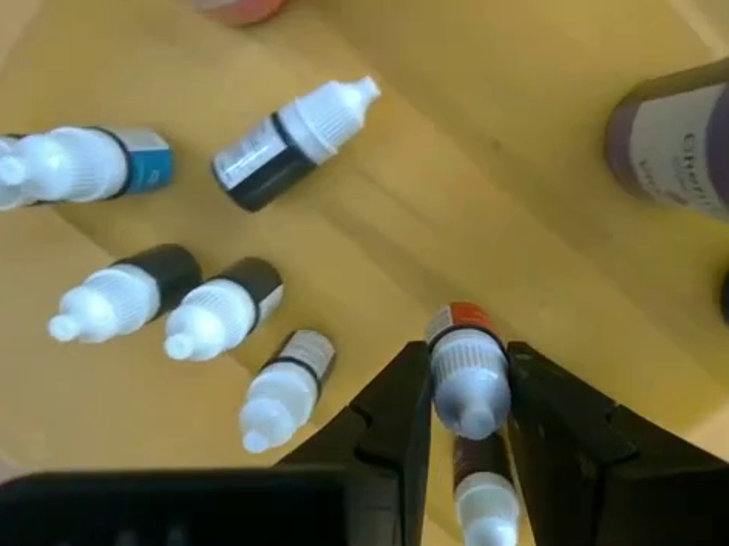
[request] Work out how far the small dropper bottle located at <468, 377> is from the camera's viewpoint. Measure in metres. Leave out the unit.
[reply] 0.096
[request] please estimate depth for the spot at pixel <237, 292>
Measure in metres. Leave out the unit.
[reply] 0.136
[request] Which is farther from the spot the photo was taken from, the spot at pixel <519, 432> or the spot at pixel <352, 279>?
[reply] spot at pixel <352, 279>
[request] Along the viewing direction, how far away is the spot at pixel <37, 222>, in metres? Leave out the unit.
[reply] 0.175
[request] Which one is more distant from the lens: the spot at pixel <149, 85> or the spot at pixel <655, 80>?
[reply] spot at pixel <149, 85>
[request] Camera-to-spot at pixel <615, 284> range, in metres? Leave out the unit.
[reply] 0.149
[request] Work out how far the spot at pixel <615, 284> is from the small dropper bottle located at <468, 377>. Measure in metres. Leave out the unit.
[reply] 0.080
